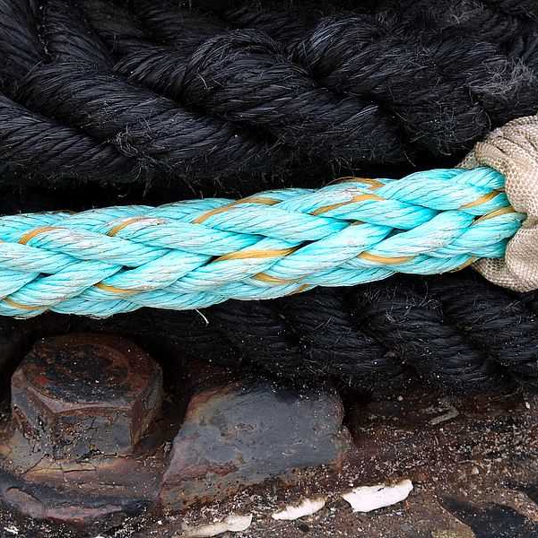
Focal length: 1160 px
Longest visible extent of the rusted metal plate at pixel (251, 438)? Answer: 3 inches.
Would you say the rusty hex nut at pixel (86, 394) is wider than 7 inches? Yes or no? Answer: No.
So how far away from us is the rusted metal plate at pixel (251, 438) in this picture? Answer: 21 inches.
